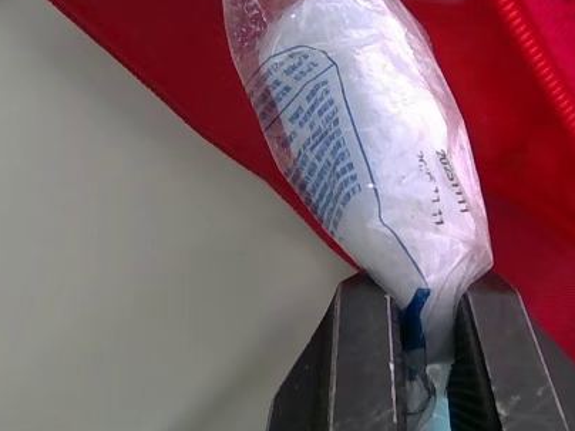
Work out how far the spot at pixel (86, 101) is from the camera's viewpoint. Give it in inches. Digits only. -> 4.7
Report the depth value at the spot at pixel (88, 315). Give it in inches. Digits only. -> 4.4
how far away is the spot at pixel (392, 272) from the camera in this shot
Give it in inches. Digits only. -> 2.9
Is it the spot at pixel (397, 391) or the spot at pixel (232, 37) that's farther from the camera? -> spot at pixel (232, 37)
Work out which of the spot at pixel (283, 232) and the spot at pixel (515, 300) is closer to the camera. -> spot at pixel (515, 300)
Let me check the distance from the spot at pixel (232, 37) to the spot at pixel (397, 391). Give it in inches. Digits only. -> 2.6
